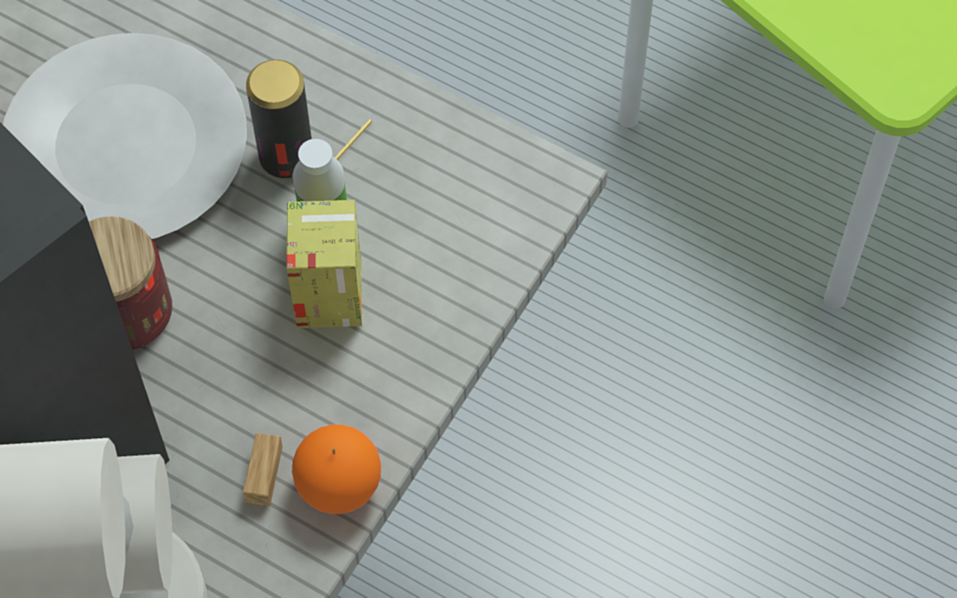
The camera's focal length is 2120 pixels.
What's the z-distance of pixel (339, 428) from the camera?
185 cm

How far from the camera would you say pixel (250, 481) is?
186 cm

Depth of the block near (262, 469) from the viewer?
187 cm

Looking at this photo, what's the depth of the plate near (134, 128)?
206 cm

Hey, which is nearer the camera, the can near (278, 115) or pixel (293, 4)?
The can near (278, 115)

